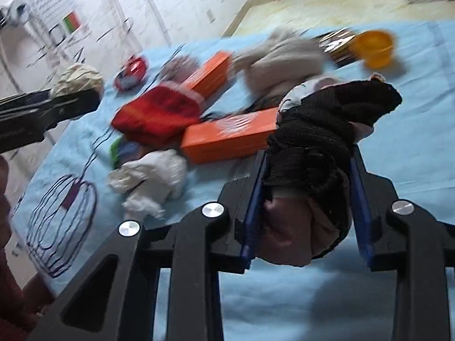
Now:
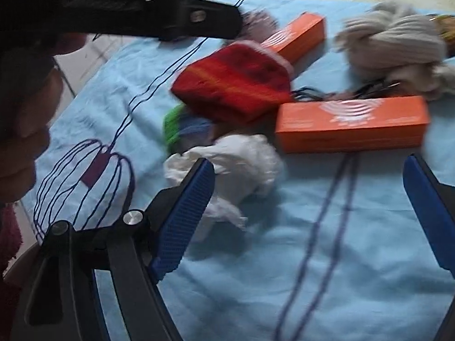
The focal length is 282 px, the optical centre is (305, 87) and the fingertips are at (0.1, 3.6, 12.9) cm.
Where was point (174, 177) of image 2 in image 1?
[114, 185]
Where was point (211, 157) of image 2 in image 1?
[135, 168]
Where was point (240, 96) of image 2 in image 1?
[157, 124]
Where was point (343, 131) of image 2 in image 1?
[226, 140]
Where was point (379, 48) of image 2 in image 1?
[259, 72]
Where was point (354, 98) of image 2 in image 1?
[240, 114]
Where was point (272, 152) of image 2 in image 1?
[179, 162]
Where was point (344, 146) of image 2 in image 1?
[233, 153]
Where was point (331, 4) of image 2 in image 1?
[247, 39]
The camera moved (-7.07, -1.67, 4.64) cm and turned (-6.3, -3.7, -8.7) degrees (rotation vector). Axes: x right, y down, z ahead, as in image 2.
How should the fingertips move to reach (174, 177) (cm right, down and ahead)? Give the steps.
In image 1: (114, 185)
Lens distortion: too large to triangulate
Estimated depth: about 13.6 cm
Right of the camera: about -7.1 cm
Down from the camera: about 4.9 cm
Offset = (right, down, depth) - fingertips = (-7.1, 4.9, 13.6) - (0.1, 3.6, 12.9) = (-7.2, 1.3, 0.7) cm
Between the fingers? no
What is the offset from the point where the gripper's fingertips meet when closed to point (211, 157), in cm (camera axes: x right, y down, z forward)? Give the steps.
In image 1: (135, 168)
Lens distortion: too large to triangulate
Estimated depth: about 14.3 cm
Right of the camera: about -5.1 cm
Down from the camera: about 3.8 cm
Offset = (right, down, depth) - fingertips = (-5.1, 3.8, 14.3) - (0.1, 3.6, 12.9) = (-5.2, 0.2, 1.4) cm
Between the fingers? no
